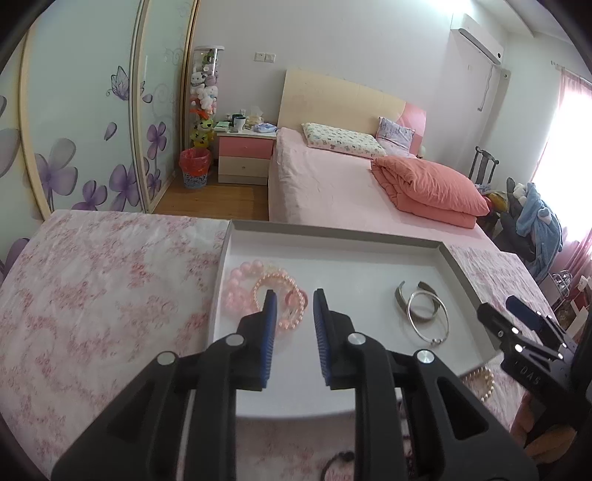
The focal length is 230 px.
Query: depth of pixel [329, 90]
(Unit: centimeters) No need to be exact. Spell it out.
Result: One hundred sixty-five centimetres.
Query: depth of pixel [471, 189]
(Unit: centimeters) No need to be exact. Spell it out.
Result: One hundred six centimetres.
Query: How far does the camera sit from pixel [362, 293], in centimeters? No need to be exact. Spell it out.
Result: Twenty-five centimetres.
